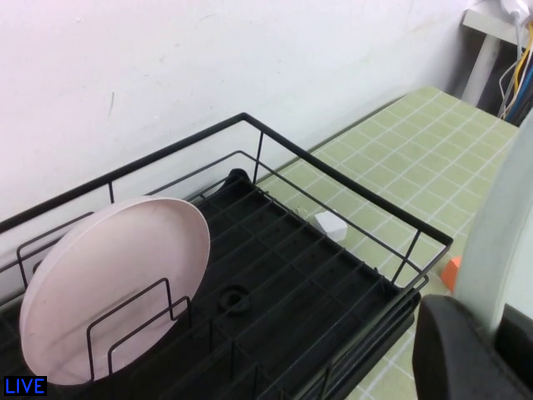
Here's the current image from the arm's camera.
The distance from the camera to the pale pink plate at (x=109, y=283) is 44.8 cm.
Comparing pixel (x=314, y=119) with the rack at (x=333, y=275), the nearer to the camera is the rack at (x=333, y=275).
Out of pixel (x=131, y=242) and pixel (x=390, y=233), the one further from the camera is pixel (x=390, y=233).
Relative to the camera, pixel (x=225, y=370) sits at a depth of 52.4 cm.
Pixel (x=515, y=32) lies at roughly 98.5 cm from the camera.
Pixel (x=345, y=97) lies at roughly 85.4 cm from the camera.
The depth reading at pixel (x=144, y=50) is 52.0 cm.
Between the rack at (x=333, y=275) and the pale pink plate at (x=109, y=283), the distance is 29.4 cm.
